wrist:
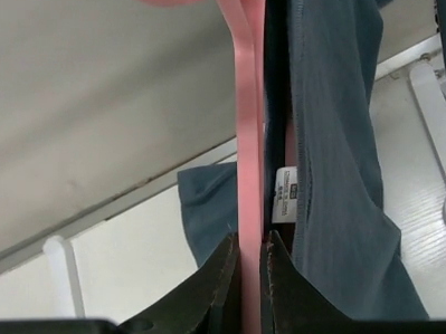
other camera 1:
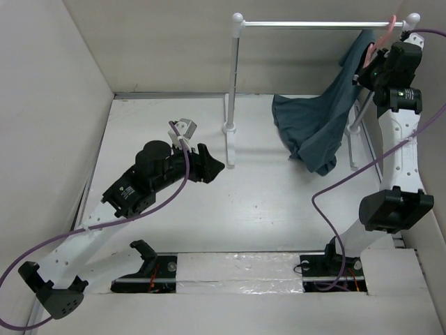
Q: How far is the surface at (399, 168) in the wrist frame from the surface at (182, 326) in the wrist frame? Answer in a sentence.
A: As the crow flies, the surface at (399, 168) in the wrist frame to the surface at (182, 326) in the wrist frame is 48.0 cm.
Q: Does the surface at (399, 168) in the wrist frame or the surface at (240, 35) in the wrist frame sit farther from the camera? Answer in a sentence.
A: Comparing the surface at (240, 35) in the wrist frame and the surface at (399, 168) in the wrist frame, the more distant object is the surface at (399, 168) in the wrist frame.
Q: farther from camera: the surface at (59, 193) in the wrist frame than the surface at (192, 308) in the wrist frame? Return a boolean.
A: true
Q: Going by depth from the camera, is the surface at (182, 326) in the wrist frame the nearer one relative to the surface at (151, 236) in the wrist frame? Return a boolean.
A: true
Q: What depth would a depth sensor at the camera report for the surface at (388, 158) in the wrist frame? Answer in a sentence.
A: The surface at (388, 158) in the wrist frame is at a depth of 51.4 cm.
